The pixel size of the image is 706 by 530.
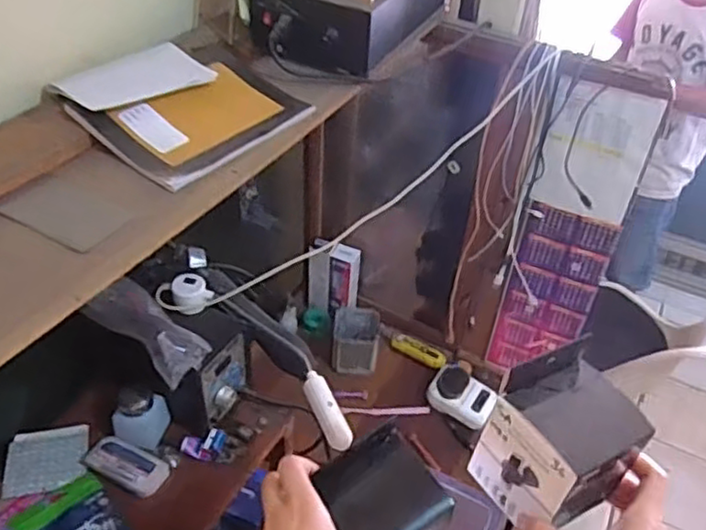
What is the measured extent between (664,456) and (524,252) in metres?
1.823

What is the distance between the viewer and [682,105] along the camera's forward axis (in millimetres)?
2051

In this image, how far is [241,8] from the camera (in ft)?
2.729

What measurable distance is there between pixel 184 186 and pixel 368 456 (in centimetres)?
30.4

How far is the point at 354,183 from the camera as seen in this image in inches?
62.79

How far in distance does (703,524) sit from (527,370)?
7.847 ft

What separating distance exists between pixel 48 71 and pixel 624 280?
86.85 inches

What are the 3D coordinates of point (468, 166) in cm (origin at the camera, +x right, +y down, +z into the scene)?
(19.9, -16.9, 114.5)

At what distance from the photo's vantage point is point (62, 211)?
60.9 centimetres

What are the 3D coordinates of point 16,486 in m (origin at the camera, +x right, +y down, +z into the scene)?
(-0.406, 0.267, 0.805)

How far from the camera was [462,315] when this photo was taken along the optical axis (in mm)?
1305

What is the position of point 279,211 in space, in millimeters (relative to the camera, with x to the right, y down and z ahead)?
(-153, -111, 1382)

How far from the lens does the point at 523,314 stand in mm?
1281

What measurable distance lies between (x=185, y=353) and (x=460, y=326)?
0.697 m

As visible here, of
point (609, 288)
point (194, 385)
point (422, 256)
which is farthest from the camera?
point (609, 288)

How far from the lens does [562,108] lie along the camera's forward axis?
3.142ft

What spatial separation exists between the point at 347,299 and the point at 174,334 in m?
0.708

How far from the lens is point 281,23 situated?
80.3 centimetres

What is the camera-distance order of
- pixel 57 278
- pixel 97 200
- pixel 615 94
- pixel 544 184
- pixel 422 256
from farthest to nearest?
1. pixel 422 256
2. pixel 544 184
3. pixel 615 94
4. pixel 97 200
5. pixel 57 278

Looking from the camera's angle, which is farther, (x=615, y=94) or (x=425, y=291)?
(x=425, y=291)

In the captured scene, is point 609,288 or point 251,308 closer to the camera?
point 251,308

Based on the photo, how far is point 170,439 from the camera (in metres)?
0.888

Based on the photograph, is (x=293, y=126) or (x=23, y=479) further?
(x=23, y=479)
